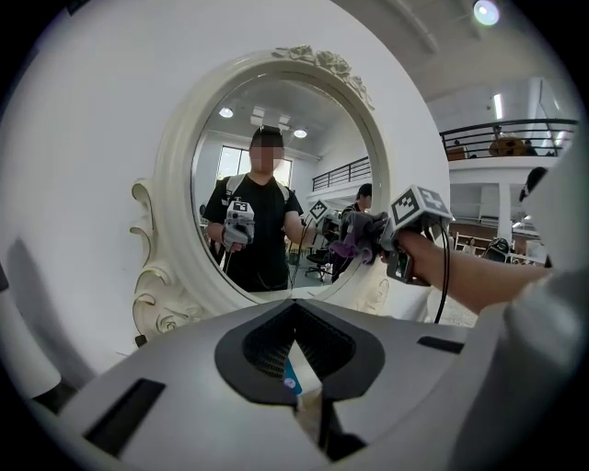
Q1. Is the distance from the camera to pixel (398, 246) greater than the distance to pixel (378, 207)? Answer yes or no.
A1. No

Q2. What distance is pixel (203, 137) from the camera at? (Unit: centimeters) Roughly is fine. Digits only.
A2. 19

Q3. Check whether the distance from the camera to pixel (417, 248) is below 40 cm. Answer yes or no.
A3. Yes

